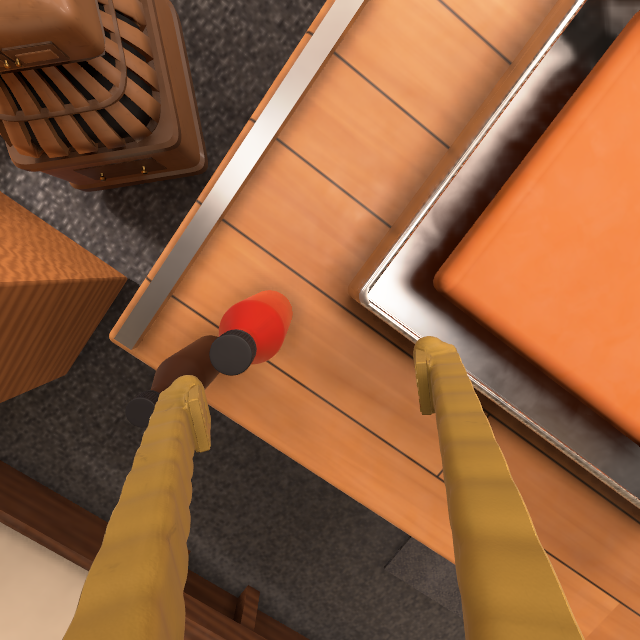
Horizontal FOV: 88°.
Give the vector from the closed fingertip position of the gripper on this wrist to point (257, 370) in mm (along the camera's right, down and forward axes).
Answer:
(-94, 37, 301)

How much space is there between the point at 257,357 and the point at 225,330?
0.040 meters

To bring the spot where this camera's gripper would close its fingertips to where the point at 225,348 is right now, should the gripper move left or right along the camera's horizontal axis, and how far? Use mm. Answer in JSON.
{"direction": "left", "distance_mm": 68}

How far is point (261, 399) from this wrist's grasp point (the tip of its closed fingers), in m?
0.332

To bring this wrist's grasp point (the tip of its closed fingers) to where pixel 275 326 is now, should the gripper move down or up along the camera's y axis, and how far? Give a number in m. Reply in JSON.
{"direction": "up", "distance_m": 0.037}

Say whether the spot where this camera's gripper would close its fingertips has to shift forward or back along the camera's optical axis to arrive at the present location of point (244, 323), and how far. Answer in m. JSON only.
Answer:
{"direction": "forward", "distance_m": 0.077}

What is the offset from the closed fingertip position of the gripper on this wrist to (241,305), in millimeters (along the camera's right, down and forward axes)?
(-74, -58, 108)

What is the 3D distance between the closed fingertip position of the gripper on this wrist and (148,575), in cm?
15.6

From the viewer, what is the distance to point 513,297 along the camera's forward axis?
16.62 inches

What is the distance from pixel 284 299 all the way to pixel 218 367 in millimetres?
225

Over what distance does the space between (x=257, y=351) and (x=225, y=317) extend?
5.6cm

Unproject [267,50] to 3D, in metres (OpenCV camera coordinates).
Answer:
(-0.201, -1.031, 1.268)

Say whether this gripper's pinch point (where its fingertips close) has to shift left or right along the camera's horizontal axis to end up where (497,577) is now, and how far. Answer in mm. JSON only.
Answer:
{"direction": "right", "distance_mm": 40}

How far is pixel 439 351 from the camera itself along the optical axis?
0.668ft

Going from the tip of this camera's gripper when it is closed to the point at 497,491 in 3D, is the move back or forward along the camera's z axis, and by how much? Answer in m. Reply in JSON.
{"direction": "back", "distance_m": 0.144}

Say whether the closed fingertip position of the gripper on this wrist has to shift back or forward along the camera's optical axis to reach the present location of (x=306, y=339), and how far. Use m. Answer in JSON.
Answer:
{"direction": "forward", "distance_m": 0.296}

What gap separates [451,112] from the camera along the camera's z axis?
18.90 inches

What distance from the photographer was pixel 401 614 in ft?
5.485

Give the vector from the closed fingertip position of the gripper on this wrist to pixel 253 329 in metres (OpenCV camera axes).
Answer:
(-0.055, -0.035, 0.075)

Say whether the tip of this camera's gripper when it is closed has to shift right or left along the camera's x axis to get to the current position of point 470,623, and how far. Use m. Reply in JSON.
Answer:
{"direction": "right", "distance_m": 0.033}
